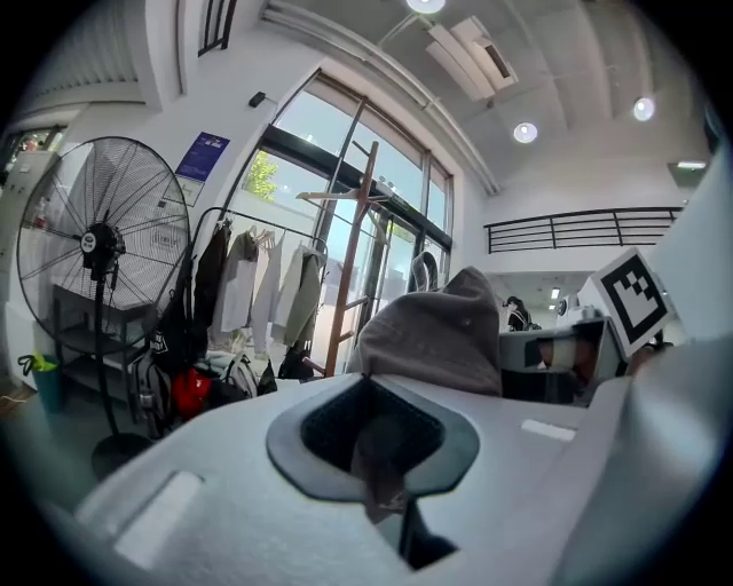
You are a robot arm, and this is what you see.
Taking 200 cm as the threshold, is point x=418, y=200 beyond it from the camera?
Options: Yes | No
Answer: Yes
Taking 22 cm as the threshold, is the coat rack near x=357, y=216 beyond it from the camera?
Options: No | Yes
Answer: Yes
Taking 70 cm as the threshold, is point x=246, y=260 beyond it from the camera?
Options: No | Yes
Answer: Yes
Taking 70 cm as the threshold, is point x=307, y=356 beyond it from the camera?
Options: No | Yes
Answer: Yes
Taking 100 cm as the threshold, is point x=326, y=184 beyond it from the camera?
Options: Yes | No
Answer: Yes
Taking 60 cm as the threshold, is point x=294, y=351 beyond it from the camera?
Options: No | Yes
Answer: Yes
